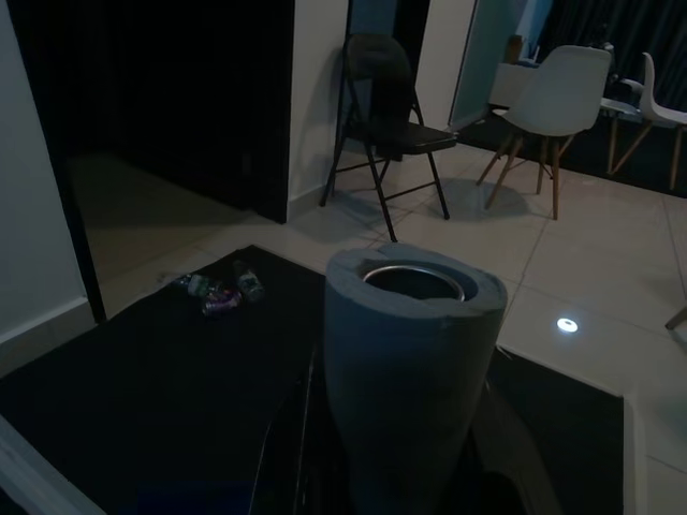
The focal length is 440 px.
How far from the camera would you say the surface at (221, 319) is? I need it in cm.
136.9 centimetres or so.
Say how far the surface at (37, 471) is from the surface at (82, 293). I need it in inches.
Roughly 18.1 inches in a straight line.
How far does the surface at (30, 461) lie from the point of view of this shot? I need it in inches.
Close to 37.2 inches.
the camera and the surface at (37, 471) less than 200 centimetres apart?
yes
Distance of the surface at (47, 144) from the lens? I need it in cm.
101.3 centimetres from the camera.
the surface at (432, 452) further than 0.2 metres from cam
no
